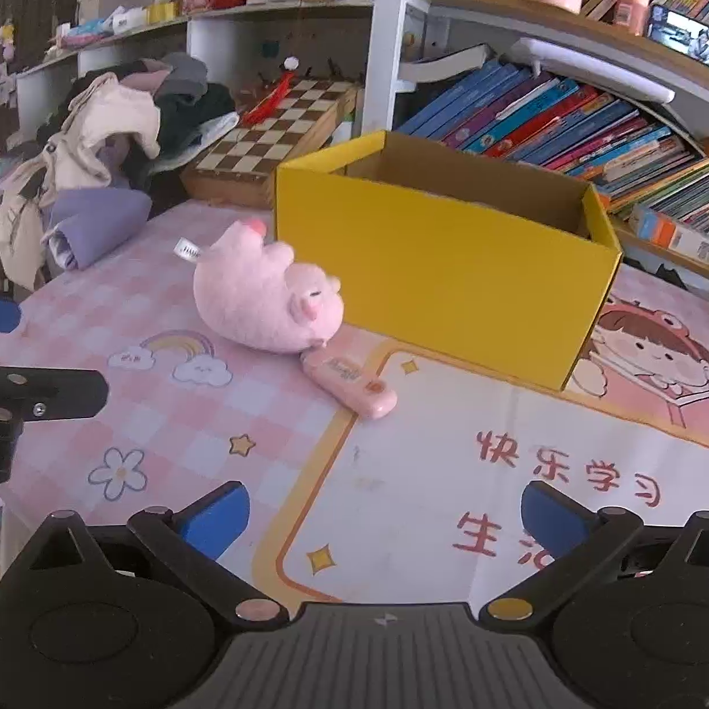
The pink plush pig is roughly 7 cm across.
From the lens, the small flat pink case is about 26 cm away.
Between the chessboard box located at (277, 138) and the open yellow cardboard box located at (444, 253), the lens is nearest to the open yellow cardboard box.
